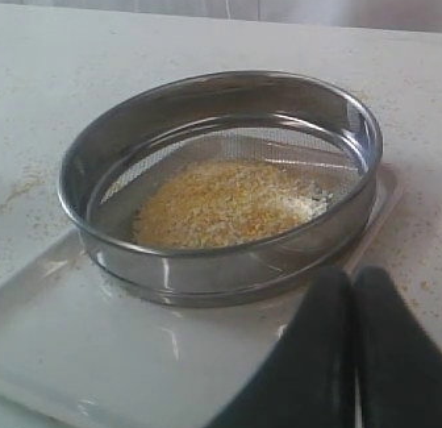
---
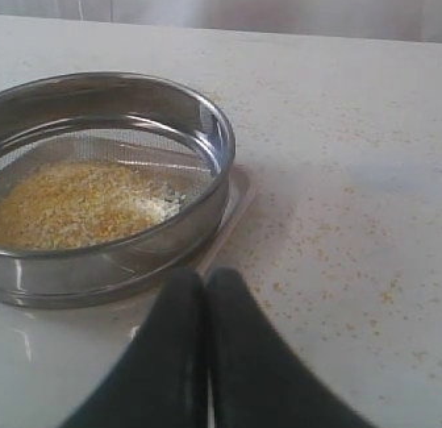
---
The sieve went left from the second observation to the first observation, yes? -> no
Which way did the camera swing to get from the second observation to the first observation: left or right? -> left
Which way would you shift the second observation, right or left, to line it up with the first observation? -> right
